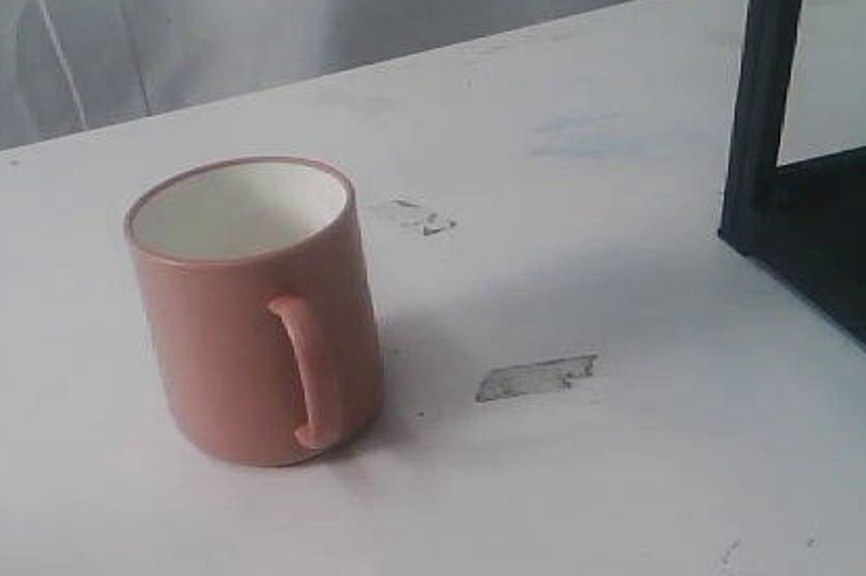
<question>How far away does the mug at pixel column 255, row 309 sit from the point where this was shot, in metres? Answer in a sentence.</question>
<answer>The z-distance from the camera to the mug at pixel column 255, row 309 is 0.334 metres.</answer>
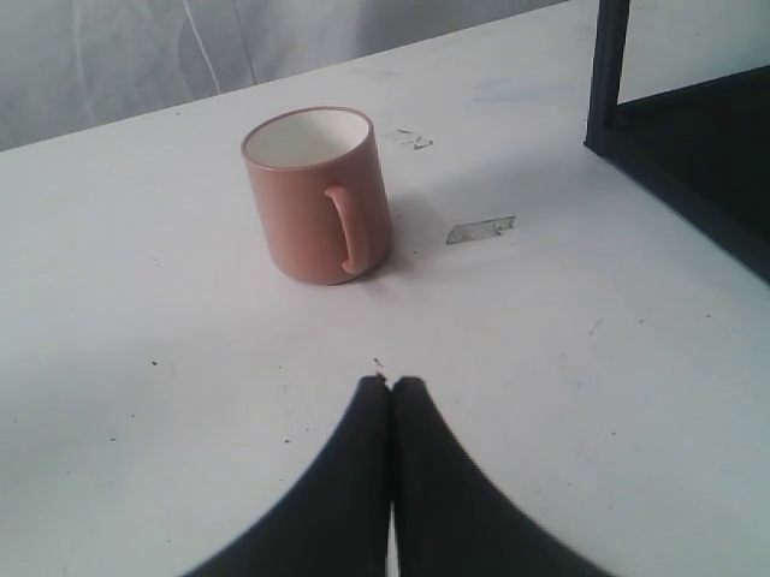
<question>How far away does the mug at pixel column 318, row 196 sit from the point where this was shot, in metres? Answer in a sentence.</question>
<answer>The z-distance from the camera to the mug at pixel column 318, row 196 is 0.335 metres.</answer>
